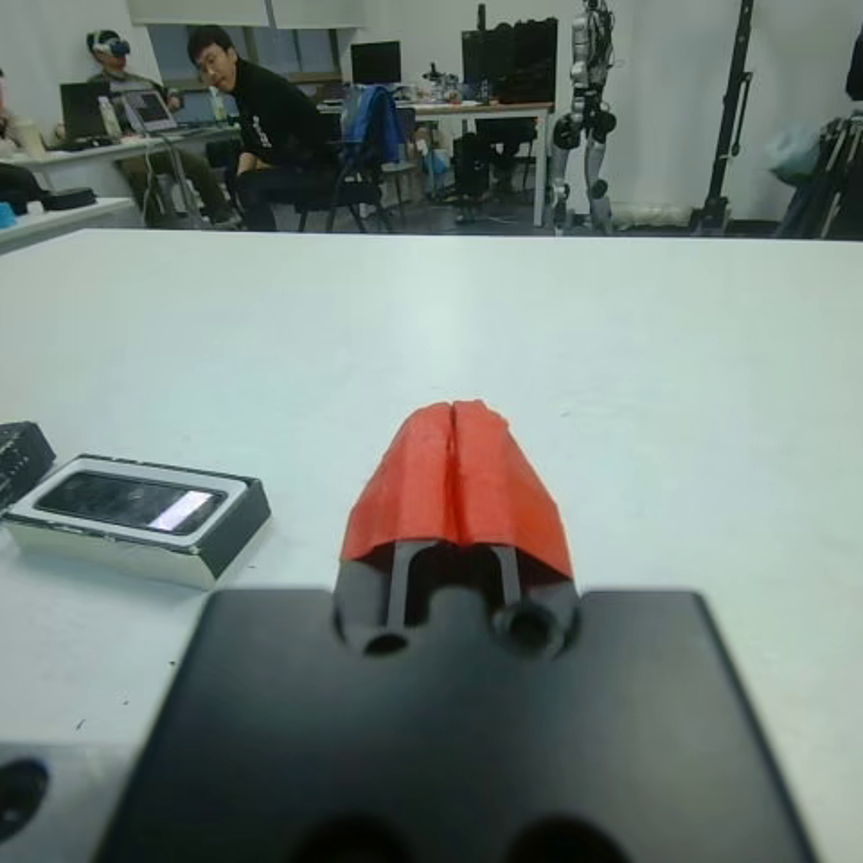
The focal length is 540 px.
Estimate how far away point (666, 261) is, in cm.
56.5
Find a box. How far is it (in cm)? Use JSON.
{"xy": [128, 536], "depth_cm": 21.7}
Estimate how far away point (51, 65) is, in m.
2.85
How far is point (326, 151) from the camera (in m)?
3.04
